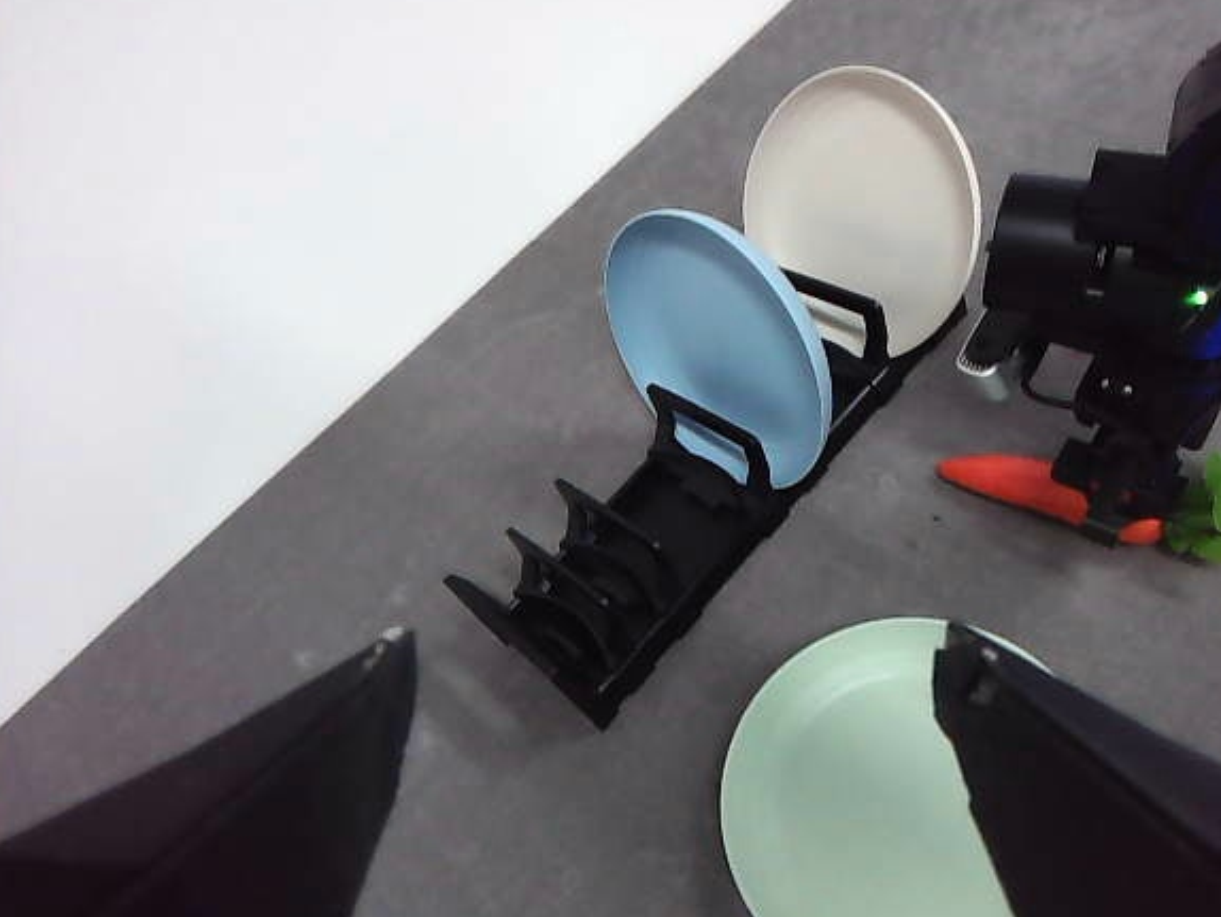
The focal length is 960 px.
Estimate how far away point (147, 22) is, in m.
0.674
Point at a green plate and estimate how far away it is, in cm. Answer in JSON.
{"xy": [885, 805], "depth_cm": 53.0}
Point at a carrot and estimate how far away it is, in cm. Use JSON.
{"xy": [1000, 477], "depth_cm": 60.7}
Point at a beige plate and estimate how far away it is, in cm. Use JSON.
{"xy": [864, 175], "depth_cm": 68.9}
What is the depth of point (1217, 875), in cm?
7.6
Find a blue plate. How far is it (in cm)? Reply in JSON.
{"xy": [715, 343], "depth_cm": 66.0}
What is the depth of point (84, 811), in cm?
8.5
